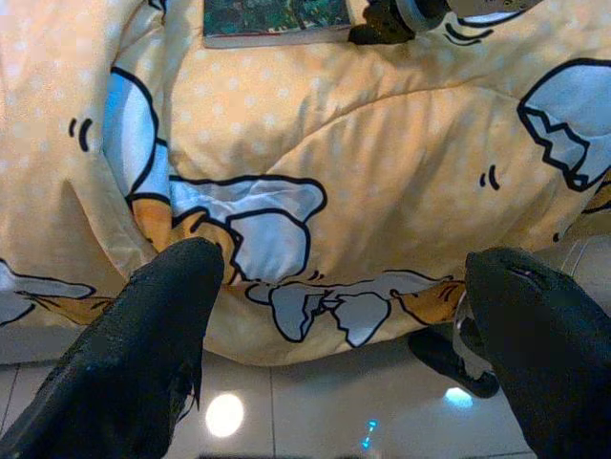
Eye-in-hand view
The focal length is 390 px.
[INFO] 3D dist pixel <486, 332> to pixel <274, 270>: 34 cm.
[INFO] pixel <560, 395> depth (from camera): 7 cm.
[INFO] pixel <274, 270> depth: 42 cm.
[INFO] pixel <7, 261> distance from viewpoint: 38 cm.
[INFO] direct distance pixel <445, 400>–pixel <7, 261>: 74 cm.
